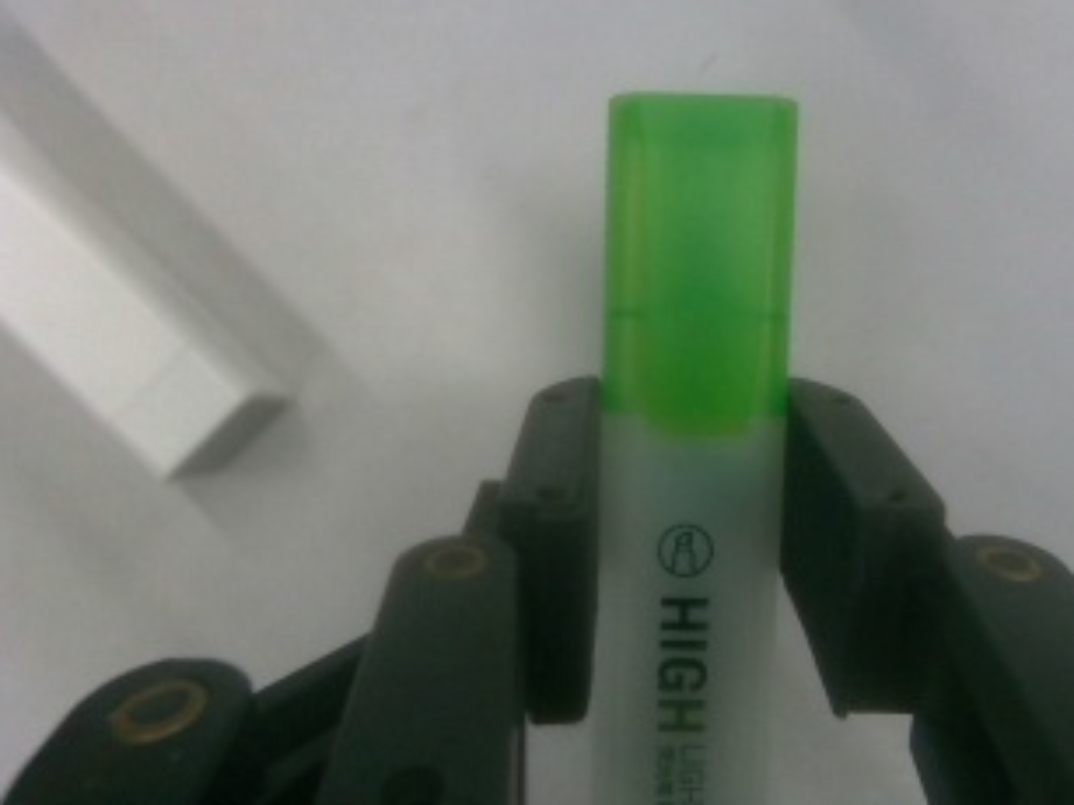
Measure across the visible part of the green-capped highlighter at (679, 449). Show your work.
Real size ~ 1.9 cm
Edges: (603, 447), (781, 453)
Apparent size = sqrt((781 - 603)**2 + (453 - 447)**2) = 178 px
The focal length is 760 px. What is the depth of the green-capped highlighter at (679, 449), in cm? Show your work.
Distance = focal length * real size / apparent size = 760 * 1.9 / 178 = 8.1 cm
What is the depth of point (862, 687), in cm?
7.4
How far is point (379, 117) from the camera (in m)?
0.135
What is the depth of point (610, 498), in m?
0.082
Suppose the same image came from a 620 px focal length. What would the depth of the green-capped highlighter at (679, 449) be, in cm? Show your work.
Distance = focal length * real size / apparent size = 620 * 1.9 / 178 = 6.6 cm
